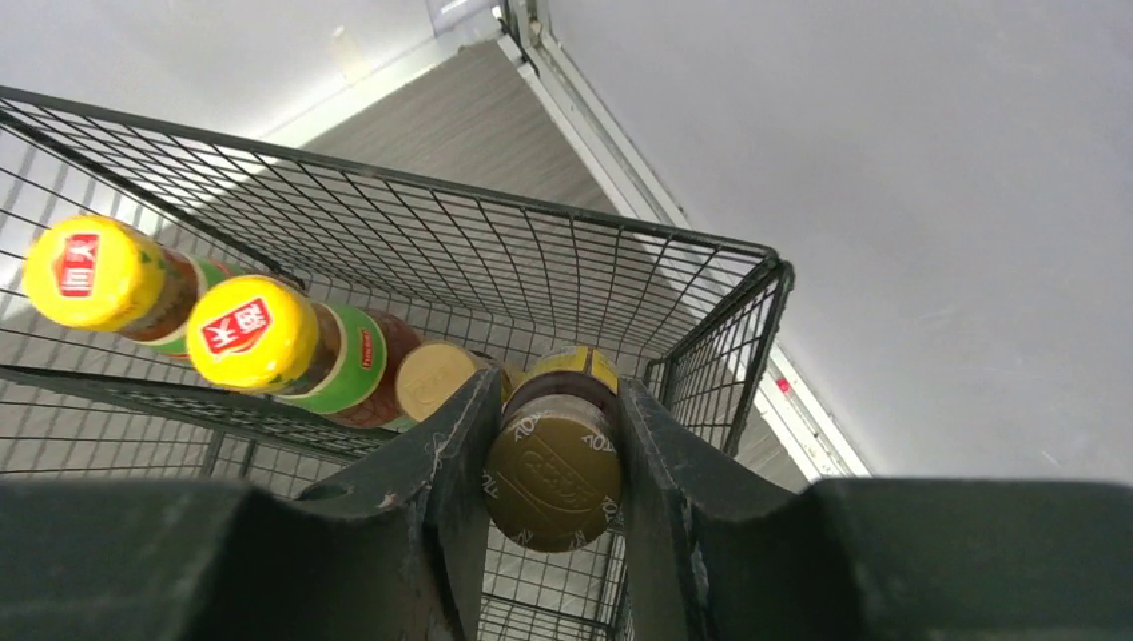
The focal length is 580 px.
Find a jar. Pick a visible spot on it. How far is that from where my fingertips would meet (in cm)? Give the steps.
Where the fingertips would meet: at (557, 387), depth ≈ 14.9 cm
Jar: at (115, 283), depth ≈ 16.3 cm
Forward = object depth - fingertip depth = 16.3 - 14.9 = 1.4 cm
Right of the fingertips ≈ -12.6 cm
Down from the fingertips ≈ -2.8 cm
Distance = √(forward² + right² + down²) = √(1.4² + (-12.6)² + (-2.8)²) = 13.0 cm
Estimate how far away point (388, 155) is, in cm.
41.7
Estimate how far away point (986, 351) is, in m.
0.239
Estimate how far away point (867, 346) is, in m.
0.315
